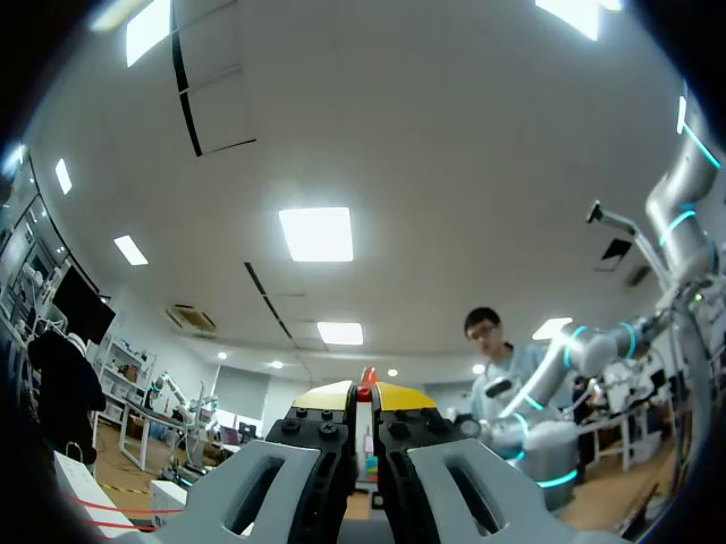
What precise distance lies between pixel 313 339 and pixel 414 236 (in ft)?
8.023

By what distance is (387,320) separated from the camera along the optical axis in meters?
3.128

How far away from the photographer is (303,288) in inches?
105.26

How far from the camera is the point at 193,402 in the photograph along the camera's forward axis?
2.305 meters

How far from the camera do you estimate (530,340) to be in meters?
3.642

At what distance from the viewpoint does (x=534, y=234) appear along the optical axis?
6.286 ft

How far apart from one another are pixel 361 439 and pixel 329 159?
4.695 metres

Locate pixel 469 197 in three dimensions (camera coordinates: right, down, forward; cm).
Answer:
(79.7, -65.5, 171.1)

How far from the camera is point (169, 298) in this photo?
2987 millimetres

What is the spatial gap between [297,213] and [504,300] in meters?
2.631

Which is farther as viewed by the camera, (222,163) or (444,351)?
(444,351)

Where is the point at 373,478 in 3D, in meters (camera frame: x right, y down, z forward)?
(0.039, 1.456, 1.317)

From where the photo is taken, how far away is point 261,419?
4.488 metres

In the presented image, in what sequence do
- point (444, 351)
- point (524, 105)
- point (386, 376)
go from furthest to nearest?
point (386, 376) → point (444, 351) → point (524, 105)

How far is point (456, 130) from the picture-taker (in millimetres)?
1303

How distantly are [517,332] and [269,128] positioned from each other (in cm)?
430.2

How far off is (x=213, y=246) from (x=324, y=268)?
1250 millimetres

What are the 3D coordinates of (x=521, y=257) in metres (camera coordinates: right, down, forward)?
(1.620, -0.239, 2.178)

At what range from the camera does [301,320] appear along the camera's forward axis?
10.551ft

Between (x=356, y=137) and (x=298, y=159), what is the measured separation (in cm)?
44.4

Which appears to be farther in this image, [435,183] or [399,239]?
[399,239]

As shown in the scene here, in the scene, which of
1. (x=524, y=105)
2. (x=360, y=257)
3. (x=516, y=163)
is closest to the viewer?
(x=524, y=105)
